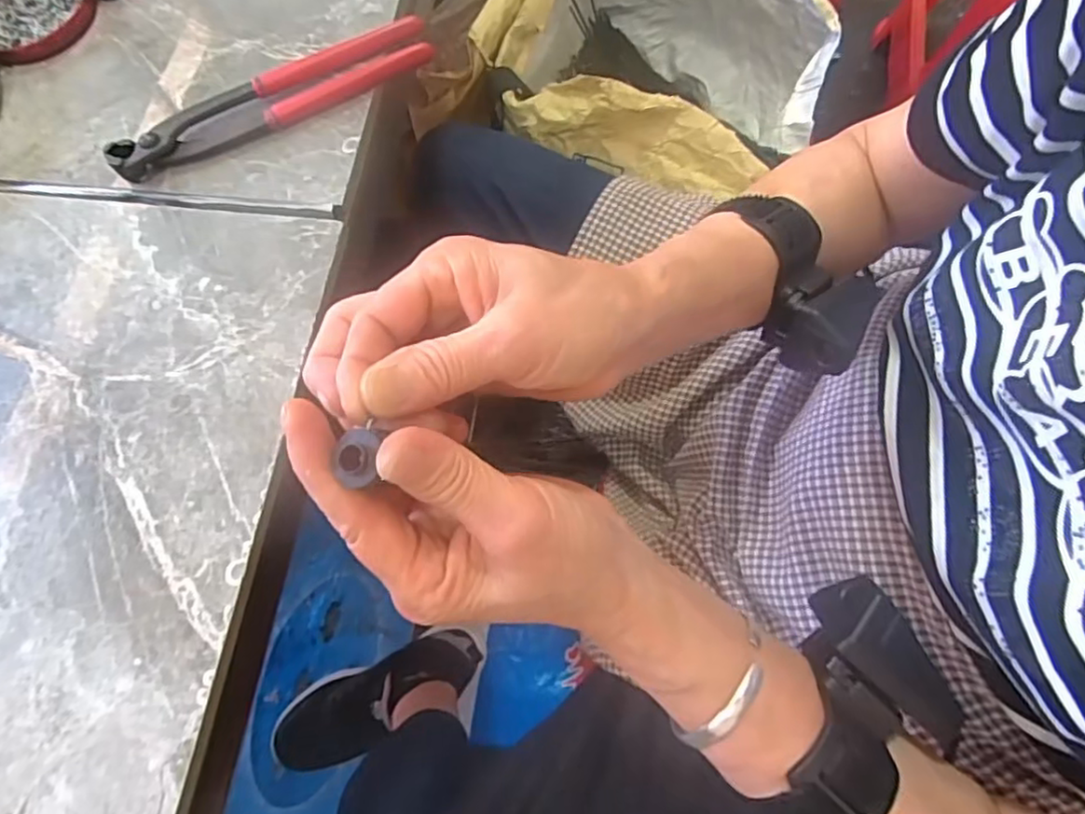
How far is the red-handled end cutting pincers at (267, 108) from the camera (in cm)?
38.9
